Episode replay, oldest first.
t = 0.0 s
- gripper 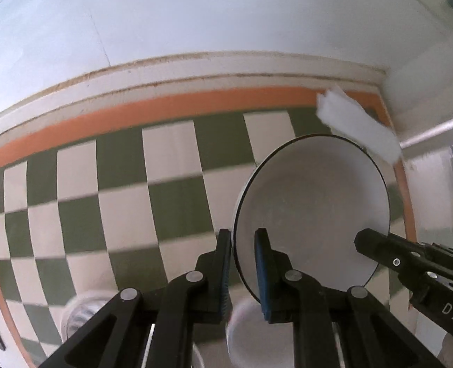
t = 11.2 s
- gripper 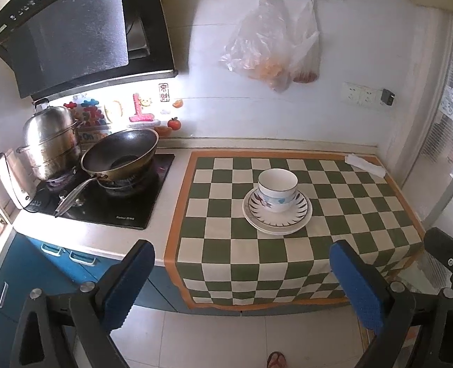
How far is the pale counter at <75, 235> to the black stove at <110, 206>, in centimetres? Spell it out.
Seventeen centimetres.

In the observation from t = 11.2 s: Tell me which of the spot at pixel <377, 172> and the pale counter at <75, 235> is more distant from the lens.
The spot at pixel <377, 172>.

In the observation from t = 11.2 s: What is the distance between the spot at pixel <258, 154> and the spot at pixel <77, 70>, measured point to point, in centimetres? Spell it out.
Seventy-eight centimetres.

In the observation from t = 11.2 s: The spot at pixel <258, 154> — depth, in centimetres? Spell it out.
Eighty-nine centimetres.

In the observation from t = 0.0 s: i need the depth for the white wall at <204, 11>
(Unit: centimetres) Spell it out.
Nineteen centimetres.

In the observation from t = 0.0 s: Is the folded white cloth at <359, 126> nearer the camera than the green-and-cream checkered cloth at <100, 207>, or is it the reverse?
The green-and-cream checkered cloth.

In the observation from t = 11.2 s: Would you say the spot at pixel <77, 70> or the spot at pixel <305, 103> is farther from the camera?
The spot at pixel <305, 103>.

